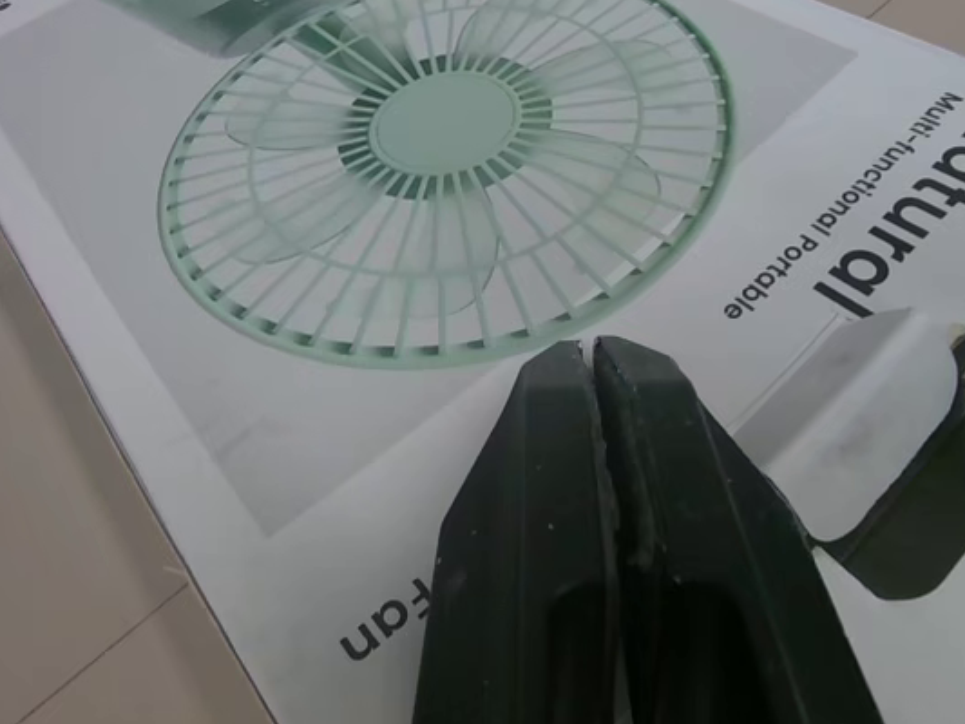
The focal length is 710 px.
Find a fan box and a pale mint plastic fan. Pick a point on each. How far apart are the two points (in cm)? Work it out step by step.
Fan box: at (330, 147), depth ≈ 13.4 cm
Pale mint plastic fan: at (464, 160), depth ≈ 12.9 cm
Gap in the image plane ≈ 2.6 cm
Depth gap = 13.4 - 12.9 = 0.5 cm
Distance = √(gap in the image plane² + depth gap²) = √(2.6² + 0.5²) = 2.6 cm
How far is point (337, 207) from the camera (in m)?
0.125
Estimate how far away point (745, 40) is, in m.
0.139
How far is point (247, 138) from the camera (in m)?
0.138
